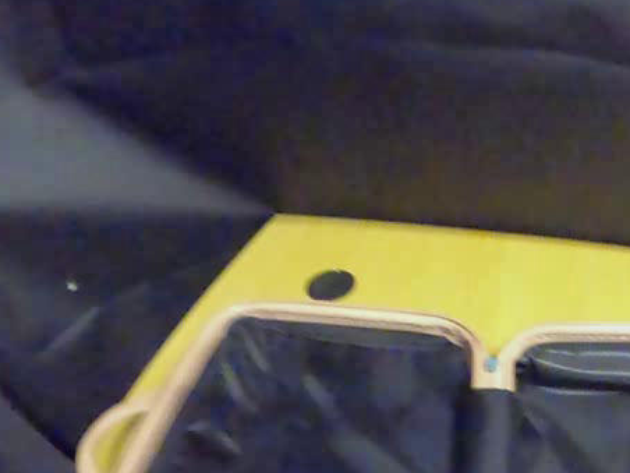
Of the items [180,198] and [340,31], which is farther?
[180,198]

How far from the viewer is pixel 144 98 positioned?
1.530 ft

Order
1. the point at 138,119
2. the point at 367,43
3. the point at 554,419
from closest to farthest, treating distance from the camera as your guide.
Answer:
the point at 554,419 < the point at 367,43 < the point at 138,119

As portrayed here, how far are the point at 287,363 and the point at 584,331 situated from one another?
22.4 centimetres

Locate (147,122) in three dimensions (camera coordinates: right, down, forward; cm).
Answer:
(-21.0, -15.2, 49.3)

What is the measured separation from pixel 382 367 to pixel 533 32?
0.308 m

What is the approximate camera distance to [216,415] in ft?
0.969

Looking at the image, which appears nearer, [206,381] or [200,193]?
[206,381]

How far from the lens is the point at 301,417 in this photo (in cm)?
28.9

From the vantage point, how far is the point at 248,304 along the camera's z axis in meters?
0.351

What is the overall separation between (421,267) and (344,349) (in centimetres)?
18.1

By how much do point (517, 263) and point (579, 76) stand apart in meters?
0.236

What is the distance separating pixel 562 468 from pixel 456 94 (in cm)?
34.6

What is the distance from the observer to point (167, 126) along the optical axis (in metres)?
0.492

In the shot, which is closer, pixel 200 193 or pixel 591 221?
pixel 591 221

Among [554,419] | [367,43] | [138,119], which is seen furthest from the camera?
[138,119]

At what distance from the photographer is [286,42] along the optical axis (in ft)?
1.218

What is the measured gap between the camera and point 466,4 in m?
0.292

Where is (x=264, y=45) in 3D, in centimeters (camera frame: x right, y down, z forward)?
(-6.2, -19.5, 38.1)

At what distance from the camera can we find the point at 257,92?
16.81 inches

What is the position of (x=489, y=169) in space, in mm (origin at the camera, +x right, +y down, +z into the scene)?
(165, -77, 414)

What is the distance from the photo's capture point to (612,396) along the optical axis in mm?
268

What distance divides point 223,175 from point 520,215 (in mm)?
349
